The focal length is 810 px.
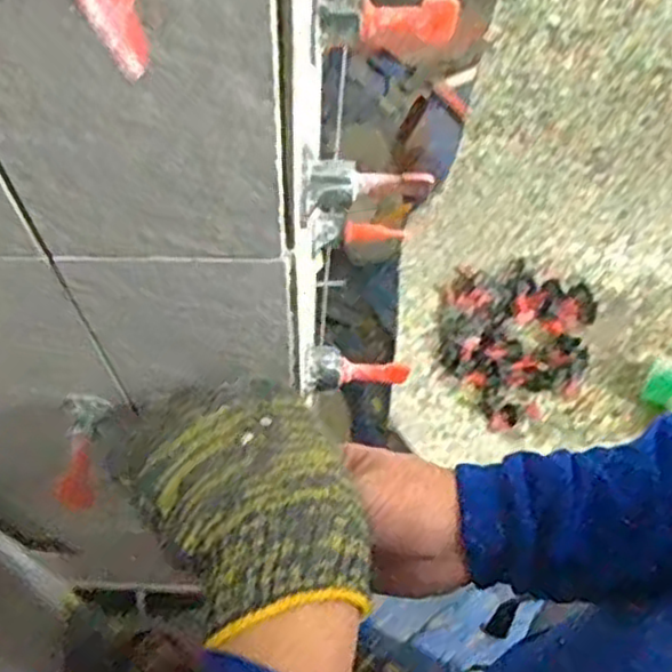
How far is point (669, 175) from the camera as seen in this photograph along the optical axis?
45.92 inches

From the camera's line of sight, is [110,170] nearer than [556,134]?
Yes

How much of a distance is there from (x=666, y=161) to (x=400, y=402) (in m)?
0.46

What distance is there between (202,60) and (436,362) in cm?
93.2

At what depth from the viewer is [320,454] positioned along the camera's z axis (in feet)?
1.14

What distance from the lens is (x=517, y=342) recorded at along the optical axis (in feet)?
3.84

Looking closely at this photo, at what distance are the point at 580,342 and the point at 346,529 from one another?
924mm

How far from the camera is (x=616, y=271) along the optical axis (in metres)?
1.23

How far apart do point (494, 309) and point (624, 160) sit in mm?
245

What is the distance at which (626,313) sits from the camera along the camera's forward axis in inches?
47.85

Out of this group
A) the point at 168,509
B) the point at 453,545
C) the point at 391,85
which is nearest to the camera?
the point at 168,509

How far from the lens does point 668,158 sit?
3.776ft

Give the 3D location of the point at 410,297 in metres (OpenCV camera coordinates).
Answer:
(0.103, -0.044, 1.200)

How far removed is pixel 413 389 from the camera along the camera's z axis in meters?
1.12

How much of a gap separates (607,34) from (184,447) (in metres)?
0.89

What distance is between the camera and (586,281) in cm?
122.6

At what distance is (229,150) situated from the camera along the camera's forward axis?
10.36 inches

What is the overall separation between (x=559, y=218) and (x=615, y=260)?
0.335 ft

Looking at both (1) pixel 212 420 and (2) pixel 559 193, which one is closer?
(1) pixel 212 420

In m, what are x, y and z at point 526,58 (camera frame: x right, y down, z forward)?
(0.220, -0.313, 1.066)

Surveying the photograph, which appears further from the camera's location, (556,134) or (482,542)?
(556,134)

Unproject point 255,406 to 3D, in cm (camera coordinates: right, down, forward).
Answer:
(-3.6, 3.3, 35.7)

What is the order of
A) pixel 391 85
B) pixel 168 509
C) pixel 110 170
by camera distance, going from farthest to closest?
1. pixel 391 85
2. pixel 168 509
3. pixel 110 170
